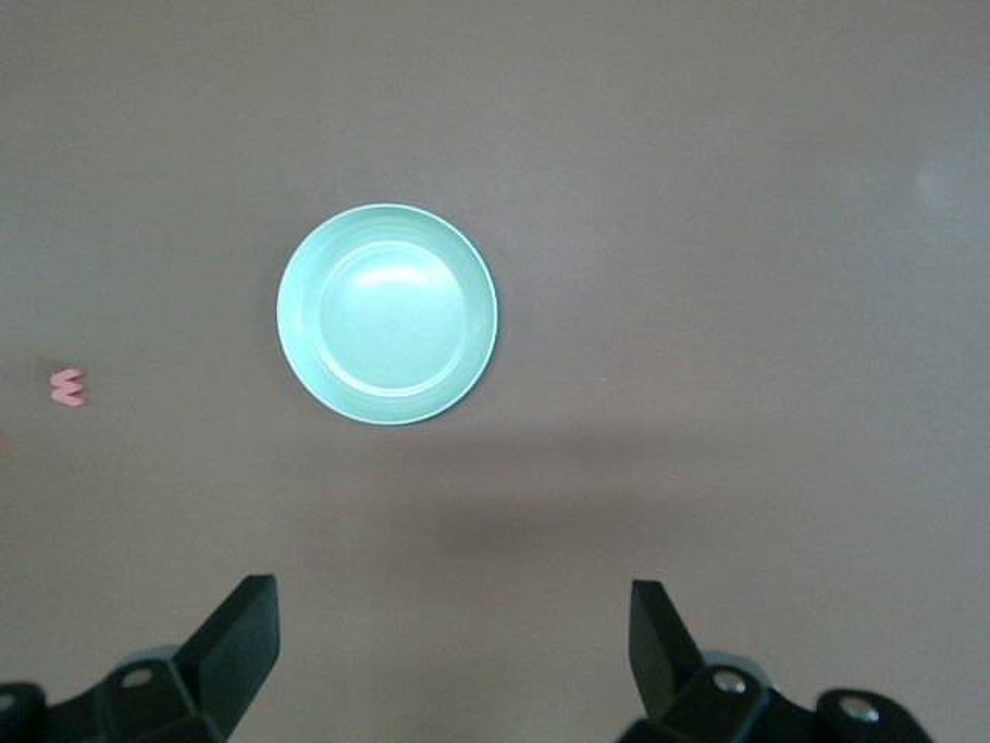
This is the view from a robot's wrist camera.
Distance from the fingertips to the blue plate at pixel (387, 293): 427 mm.
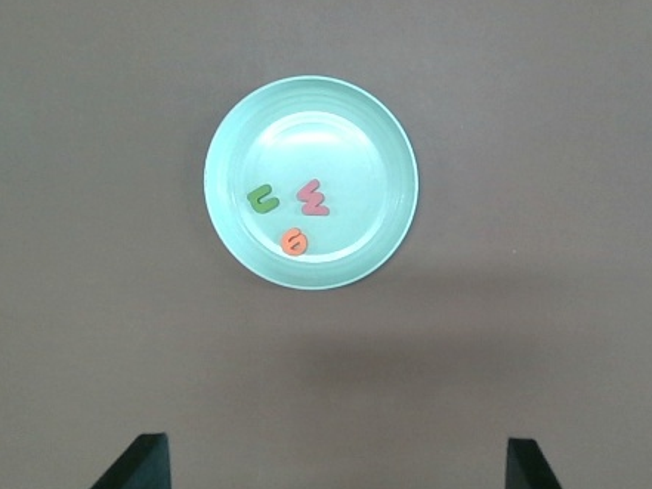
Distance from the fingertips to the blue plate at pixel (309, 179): 409 mm.
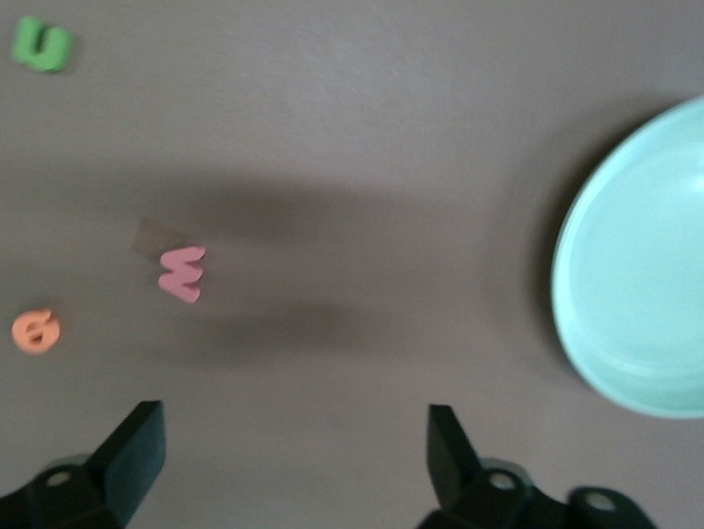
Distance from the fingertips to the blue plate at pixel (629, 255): 237 mm.
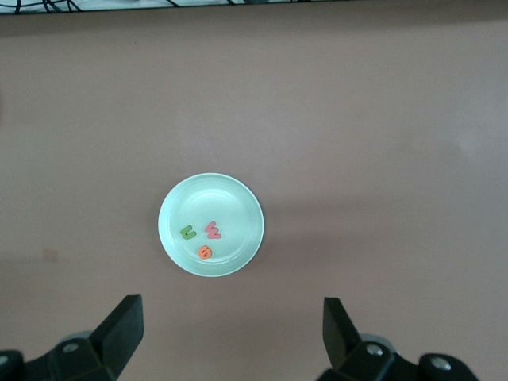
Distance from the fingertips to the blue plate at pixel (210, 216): 440 mm.
